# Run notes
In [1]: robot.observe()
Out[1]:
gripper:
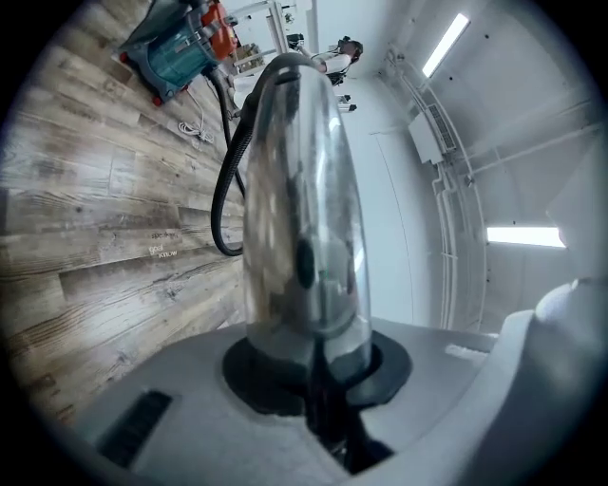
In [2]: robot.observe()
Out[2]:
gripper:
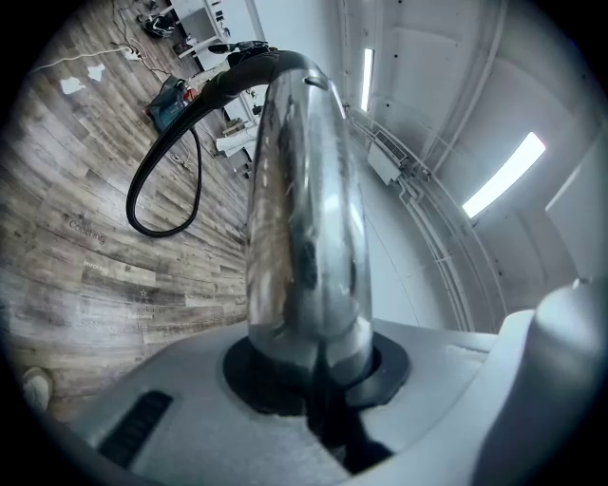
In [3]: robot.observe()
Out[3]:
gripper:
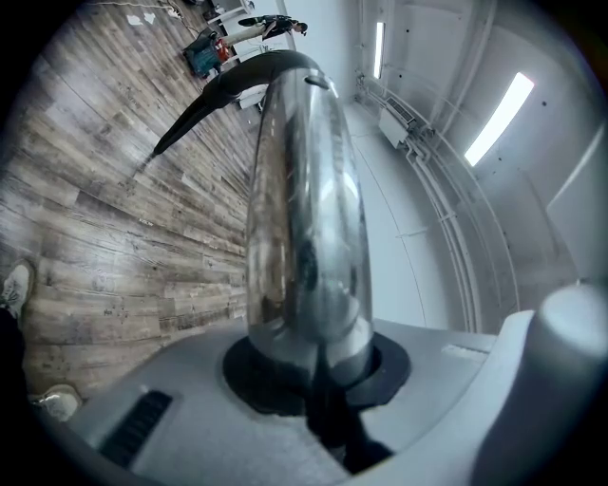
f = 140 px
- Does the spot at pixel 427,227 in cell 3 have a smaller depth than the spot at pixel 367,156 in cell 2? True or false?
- true
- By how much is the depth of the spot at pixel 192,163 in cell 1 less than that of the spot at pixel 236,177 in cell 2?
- 1.83 meters
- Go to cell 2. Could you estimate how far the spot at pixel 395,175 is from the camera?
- approximately 2.31 meters
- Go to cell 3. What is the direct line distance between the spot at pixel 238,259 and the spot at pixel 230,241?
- approximately 0.20 meters
